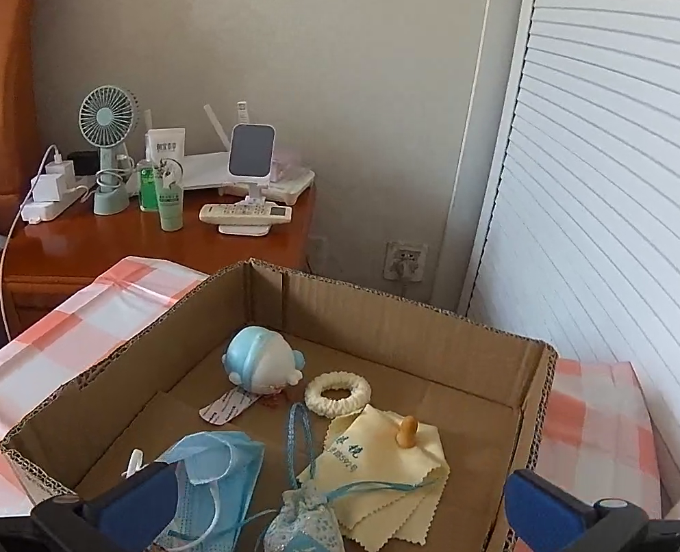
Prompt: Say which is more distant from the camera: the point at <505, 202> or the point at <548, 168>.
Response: point at <505, 202>

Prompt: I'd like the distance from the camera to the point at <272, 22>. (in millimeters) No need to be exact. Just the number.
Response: 839

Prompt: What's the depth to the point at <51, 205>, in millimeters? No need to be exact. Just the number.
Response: 750

